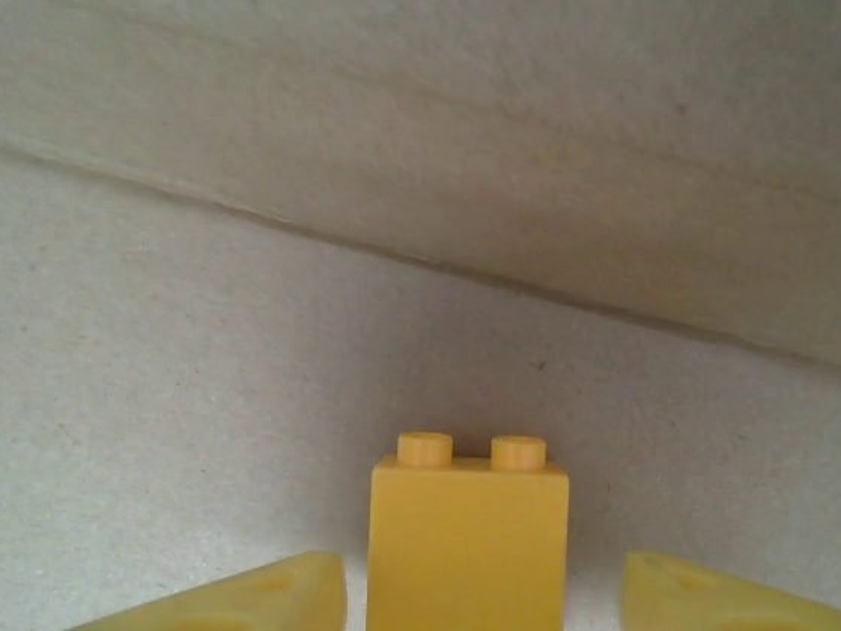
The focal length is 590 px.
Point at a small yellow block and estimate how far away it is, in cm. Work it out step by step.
Position in the image: (467, 542)
Endpoints: (370, 567), (565, 575)
Size in pixels = √((565 − 370)² + (575 − 567)²) = 195 px
Real size ≈ 3.0 cm
Distance from the camera = focal length × real size ÷ size in pixels = 590 × 3.0 ÷ 195 = 9.1 cm
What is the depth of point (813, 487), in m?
0.111
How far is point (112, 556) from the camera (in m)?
0.119
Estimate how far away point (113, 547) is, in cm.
11.9
